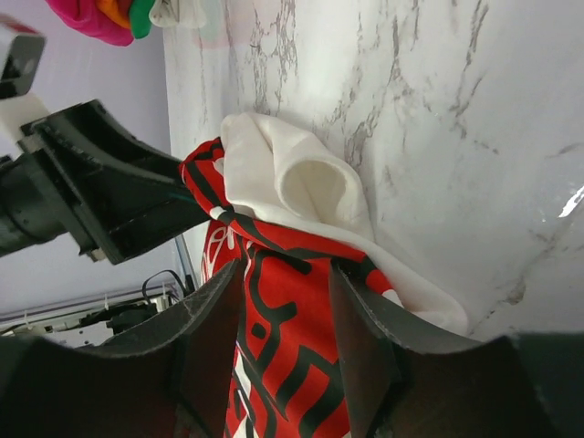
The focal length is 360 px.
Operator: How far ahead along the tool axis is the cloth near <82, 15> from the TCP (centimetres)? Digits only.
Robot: 31.1
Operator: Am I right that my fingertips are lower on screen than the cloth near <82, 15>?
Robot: yes
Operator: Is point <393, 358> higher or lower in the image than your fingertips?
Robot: lower
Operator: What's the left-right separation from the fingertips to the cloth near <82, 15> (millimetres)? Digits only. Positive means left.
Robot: 207
